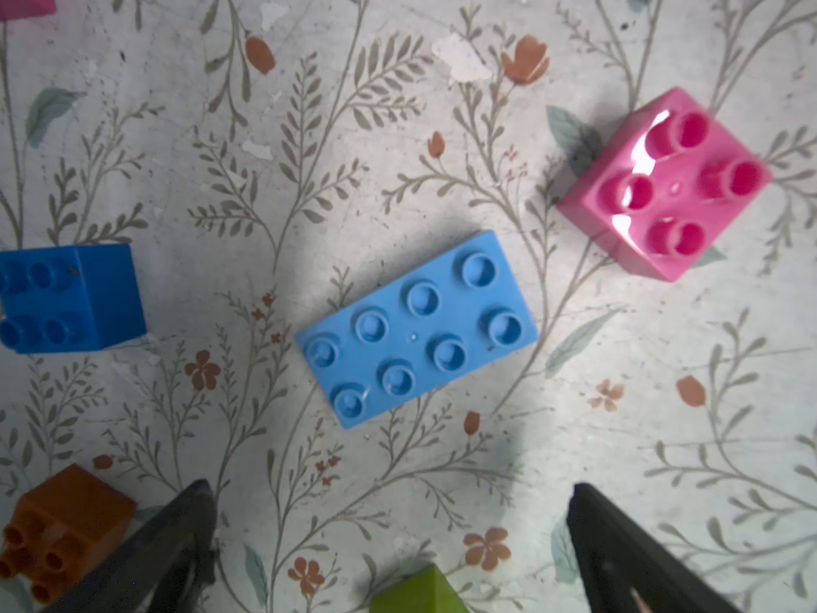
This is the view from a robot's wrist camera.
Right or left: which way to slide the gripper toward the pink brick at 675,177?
right
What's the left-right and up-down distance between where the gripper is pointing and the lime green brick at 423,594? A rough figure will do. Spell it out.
right by one centimetre / down by six centimetres
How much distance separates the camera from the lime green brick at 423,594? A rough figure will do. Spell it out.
twelve centimetres
